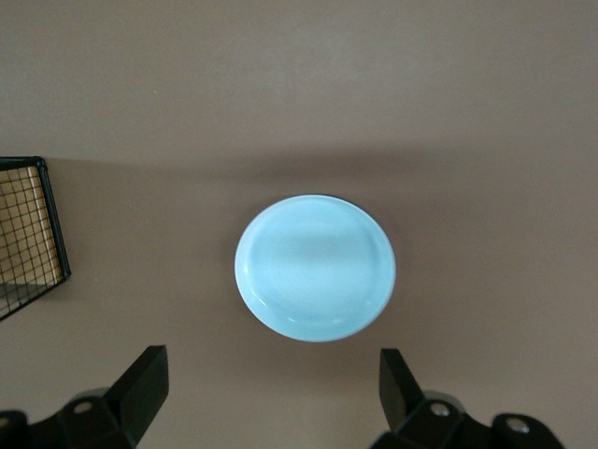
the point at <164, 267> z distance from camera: 0.455 m.
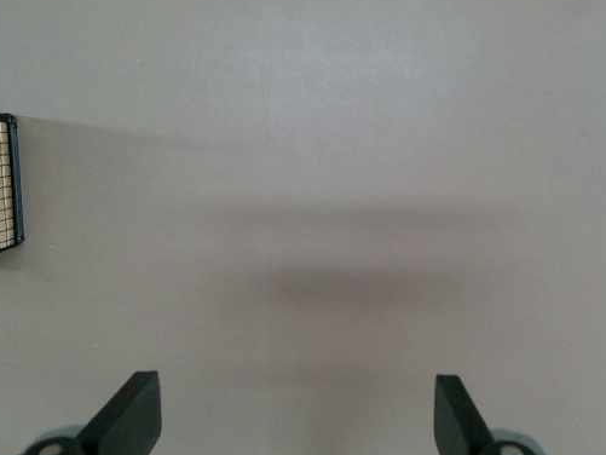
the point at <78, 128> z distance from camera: 0.566 m.
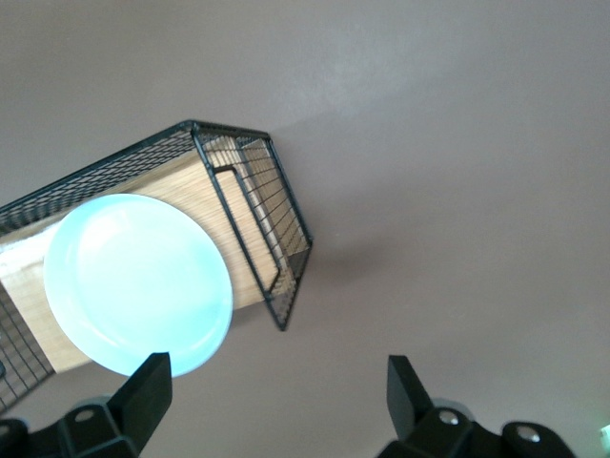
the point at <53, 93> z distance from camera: 0.489 m.
